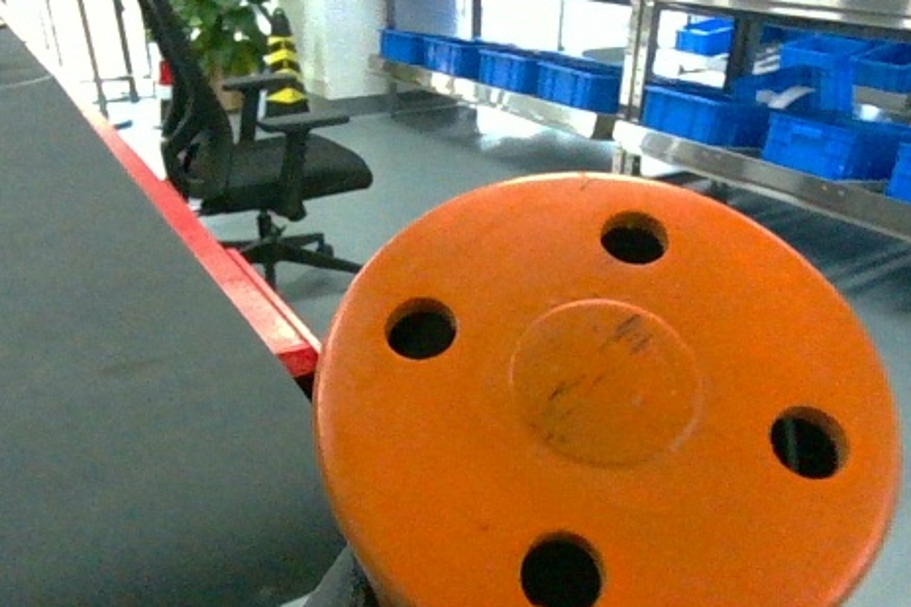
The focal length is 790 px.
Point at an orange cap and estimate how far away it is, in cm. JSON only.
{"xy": [603, 431], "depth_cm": 6.2}
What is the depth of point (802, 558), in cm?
6.1
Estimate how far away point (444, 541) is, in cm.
6.1
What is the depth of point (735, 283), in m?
0.07
